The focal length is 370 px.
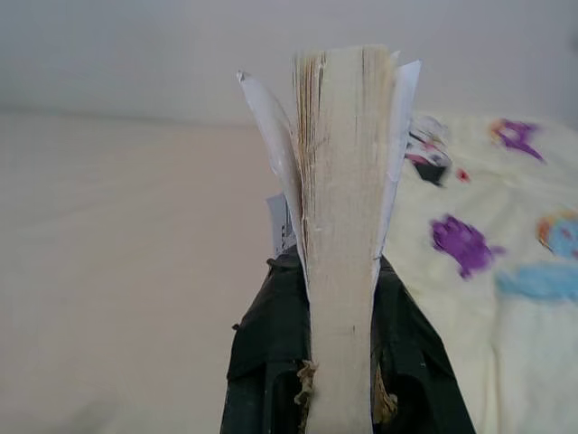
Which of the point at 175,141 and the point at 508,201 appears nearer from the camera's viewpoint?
the point at 508,201

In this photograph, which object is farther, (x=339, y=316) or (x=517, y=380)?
(x=517, y=380)

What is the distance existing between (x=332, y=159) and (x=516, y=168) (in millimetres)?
745

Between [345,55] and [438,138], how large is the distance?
74.8 centimetres

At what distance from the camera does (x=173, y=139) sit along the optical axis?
882 millimetres

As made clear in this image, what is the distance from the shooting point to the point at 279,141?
0.320 ft

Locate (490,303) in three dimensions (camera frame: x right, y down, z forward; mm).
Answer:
(211, 92, 380)

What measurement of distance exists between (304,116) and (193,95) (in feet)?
2.957

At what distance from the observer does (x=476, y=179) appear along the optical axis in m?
0.660

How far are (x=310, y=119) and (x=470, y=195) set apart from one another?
608mm

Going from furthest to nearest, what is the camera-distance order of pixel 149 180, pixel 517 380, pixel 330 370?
pixel 149 180 → pixel 517 380 → pixel 330 370

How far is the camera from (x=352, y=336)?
0.070m

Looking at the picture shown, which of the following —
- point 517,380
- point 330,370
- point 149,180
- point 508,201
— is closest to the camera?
point 330,370

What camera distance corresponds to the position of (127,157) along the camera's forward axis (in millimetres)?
824

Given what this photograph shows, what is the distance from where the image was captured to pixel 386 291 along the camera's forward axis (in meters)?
0.075

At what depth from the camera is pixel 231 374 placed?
6.1 centimetres

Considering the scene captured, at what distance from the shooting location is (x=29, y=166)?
2.684ft

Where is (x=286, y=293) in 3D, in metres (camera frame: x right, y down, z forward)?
(0.000, 0.016, 0.076)

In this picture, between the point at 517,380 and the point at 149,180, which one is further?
the point at 149,180

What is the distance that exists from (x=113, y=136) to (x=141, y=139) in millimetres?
79

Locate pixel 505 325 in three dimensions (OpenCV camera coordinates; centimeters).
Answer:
(20.1, 10.2, 33.8)

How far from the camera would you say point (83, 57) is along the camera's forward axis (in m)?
0.912

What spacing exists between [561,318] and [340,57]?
0.347 m
